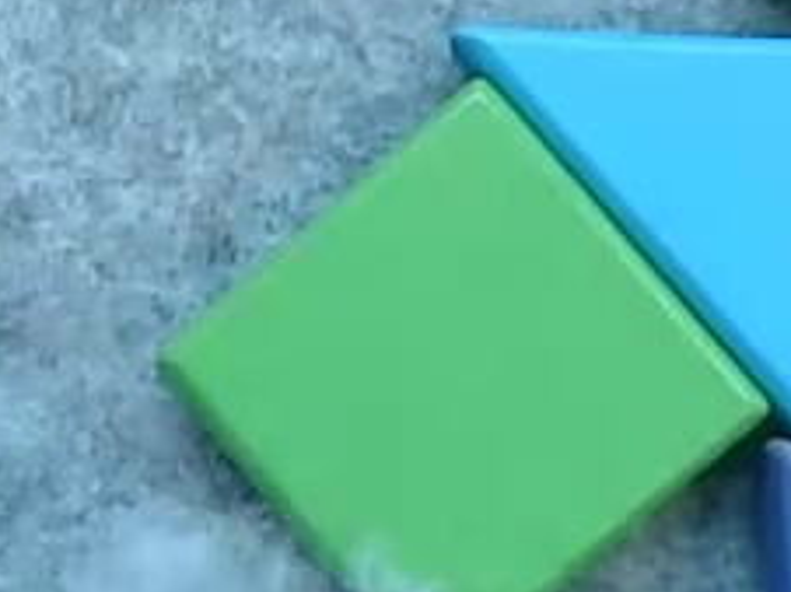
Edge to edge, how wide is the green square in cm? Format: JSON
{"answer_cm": 3.3}
